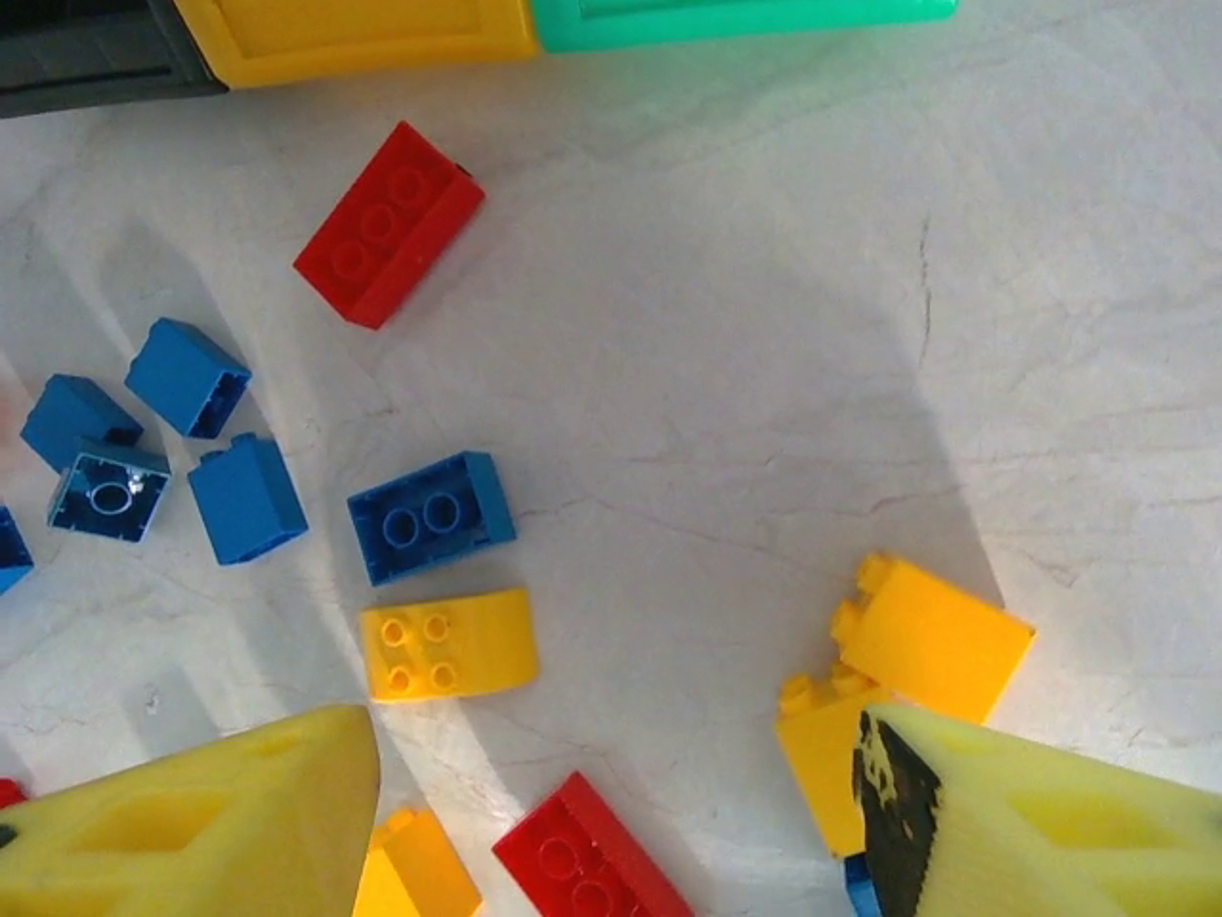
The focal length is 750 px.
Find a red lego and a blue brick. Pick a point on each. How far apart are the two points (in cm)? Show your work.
Red lego: pixel (388, 230), depth ≈ 25.5 cm
Blue brick: pixel (440, 514), depth ≈ 25.0 cm
Offset across the image ≈ 9.8 cm
Depth offset = 25.5 − 25.0 = 0.5 cm
Total distance = √(offset across the image² + depth offset²) = √(9.8² + 0.5²) = 9.8 cm
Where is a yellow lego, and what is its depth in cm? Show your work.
Pixel: (455, 648)
Edges: (365, 660), (531, 636)
Size in pixels = √((531 − 365)² + (660 − 636)²) = 168 px
Physical size ≈ 5.8 cm
Distance = focal length × physical size ÷ size in pixels = 750 × 5.8 ÷ 168 = 25.9 cm
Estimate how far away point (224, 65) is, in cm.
25.7
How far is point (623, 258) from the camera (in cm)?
25.4
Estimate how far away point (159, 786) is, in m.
0.071
